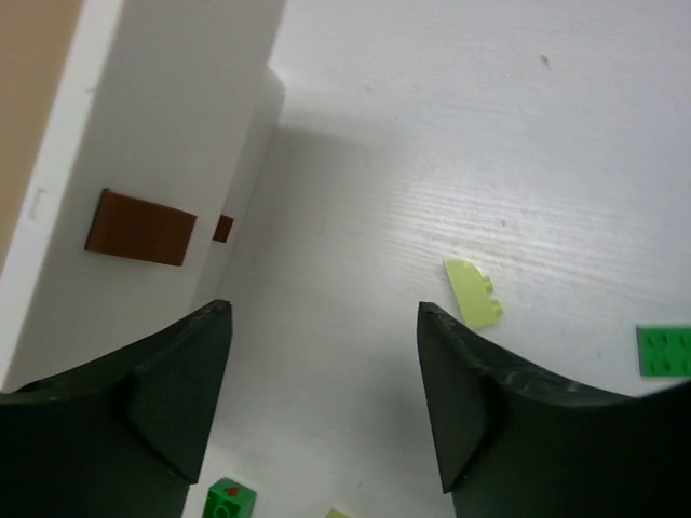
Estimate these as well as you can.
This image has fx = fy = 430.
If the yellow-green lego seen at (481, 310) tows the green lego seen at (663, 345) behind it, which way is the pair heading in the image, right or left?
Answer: left
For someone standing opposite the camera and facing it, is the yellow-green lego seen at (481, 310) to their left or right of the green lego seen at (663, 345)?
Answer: right
